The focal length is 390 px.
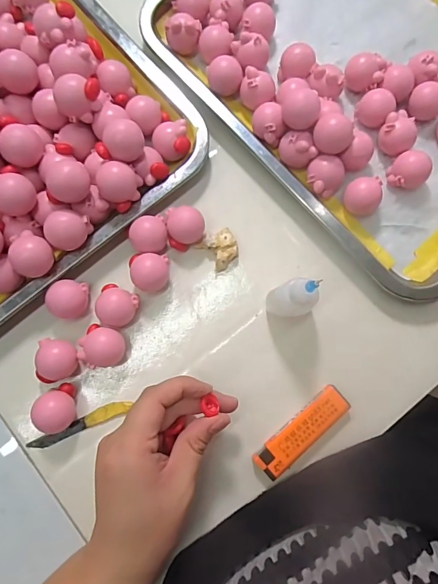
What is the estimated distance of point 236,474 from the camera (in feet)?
0.951

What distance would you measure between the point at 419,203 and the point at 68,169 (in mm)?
282

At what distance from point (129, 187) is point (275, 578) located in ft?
0.881

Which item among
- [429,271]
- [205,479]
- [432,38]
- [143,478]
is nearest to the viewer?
[143,478]

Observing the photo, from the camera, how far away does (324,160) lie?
1.016ft

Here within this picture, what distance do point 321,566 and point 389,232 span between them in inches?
9.71

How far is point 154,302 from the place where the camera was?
312 mm

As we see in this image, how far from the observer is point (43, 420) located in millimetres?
272

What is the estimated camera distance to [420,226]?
0.328m

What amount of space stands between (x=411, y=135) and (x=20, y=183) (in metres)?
0.305

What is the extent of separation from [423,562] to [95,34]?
44.2cm

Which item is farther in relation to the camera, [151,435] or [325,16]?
[325,16]

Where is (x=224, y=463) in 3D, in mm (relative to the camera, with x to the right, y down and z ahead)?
(4, 128, 291)

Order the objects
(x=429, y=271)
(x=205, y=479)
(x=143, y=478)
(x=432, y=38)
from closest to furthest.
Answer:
(x=143, y=478) < (x=205, y=479) < (x=429, y=271) < (x=432, y=38)

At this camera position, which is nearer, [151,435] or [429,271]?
[151,435]

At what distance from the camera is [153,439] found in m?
0.231

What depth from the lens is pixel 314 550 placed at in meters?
0.226

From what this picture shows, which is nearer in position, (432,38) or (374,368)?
(374,368)

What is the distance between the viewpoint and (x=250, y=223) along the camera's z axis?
0.327 metres

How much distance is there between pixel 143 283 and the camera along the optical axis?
0.975ft

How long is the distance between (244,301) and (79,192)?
0.149 m

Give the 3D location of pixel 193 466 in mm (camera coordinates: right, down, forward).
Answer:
(-16, 108, 242)

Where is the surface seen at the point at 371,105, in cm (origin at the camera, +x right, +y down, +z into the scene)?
(12.7, -15.6, 32.5)
